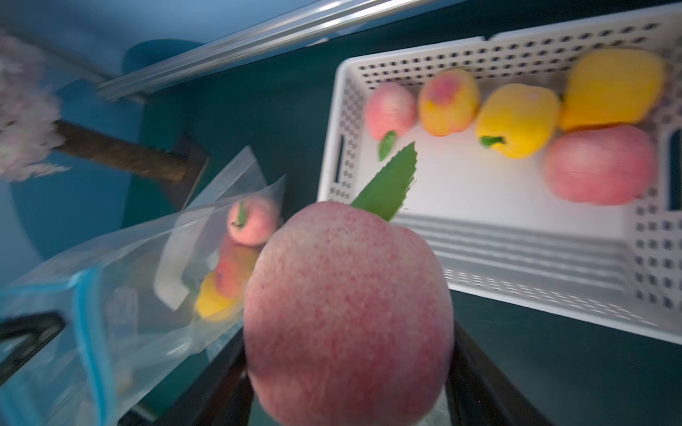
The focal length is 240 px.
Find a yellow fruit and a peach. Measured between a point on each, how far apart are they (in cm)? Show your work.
Yellow fruit: pixel (616, 78), depth ≈ 21.4 cm
Peach: pixel (349, 324), depth ≈ 6.5 cm
Difference in the image plane ≈ 28.0 cm
Depth difference = 21.4 - 6.5 = 14.9 cm
Straight-line distance = sqrt(difference in the image plane^2 + depth difference^2) = sqrt(28.0^2 + 14.9^2) = 31.7 cm
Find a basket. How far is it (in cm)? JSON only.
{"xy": [534, 250], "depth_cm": 27.6}
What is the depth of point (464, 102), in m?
0.28
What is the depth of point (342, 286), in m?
0.07
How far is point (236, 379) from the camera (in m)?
0.08
